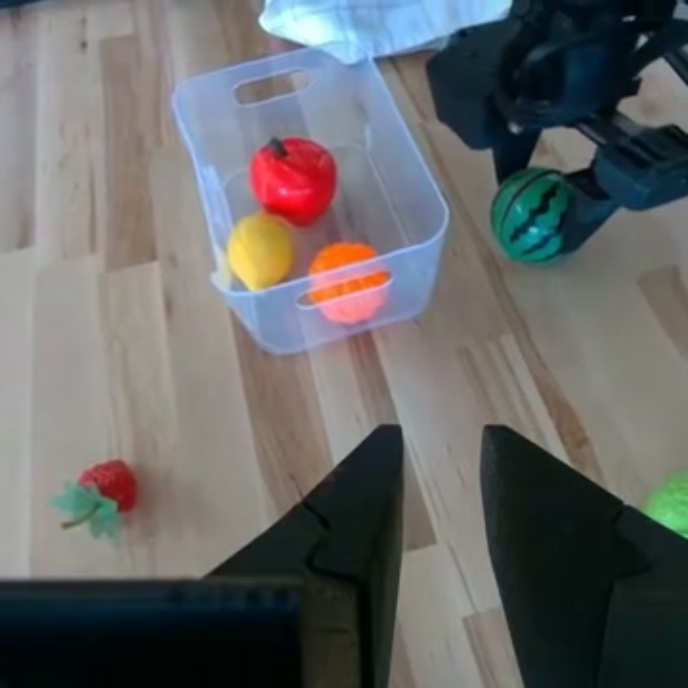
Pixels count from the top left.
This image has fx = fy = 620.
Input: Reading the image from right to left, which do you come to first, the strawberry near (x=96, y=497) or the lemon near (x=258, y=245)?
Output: The lemon.
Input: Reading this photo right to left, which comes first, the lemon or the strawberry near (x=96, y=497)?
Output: The lemon.
